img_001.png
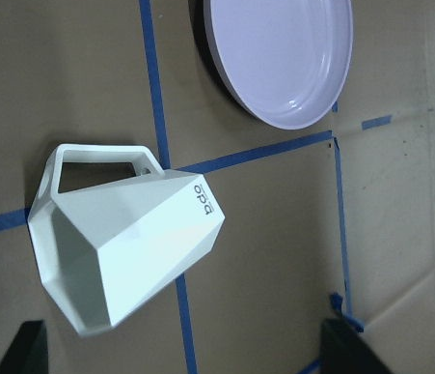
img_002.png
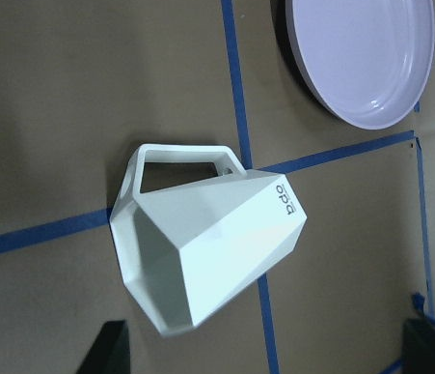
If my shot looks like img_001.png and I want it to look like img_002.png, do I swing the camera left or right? left
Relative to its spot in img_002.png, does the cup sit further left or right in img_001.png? left
